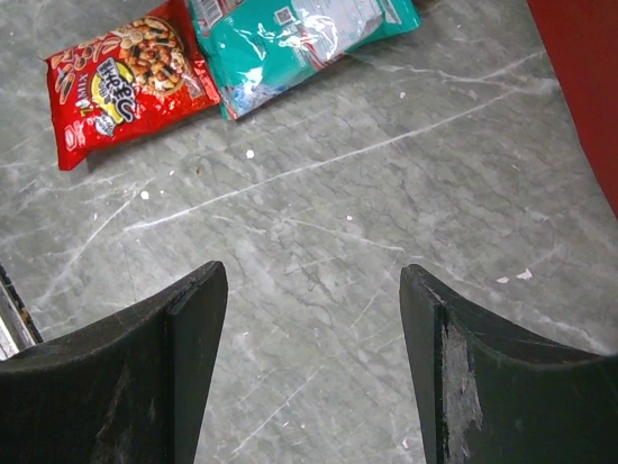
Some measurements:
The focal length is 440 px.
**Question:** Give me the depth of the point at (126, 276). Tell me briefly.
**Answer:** The point at (126, 276) appears at a camera distance of 36.0 centimeters.

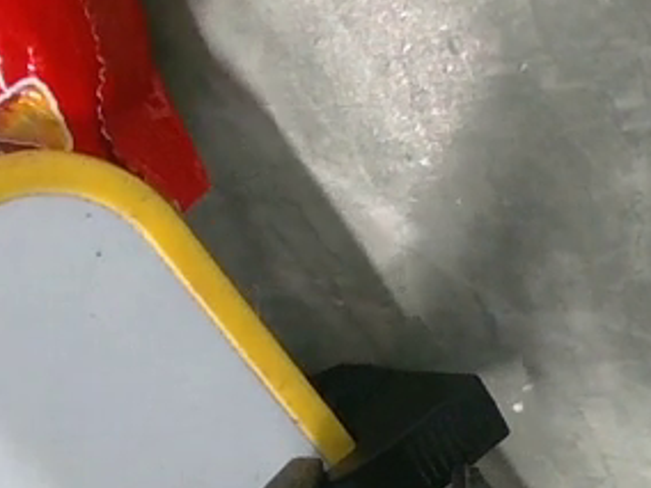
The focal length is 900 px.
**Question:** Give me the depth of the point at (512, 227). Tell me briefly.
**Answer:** The point at (512, 227) appears at a camera distance of 13.8 centimeters.

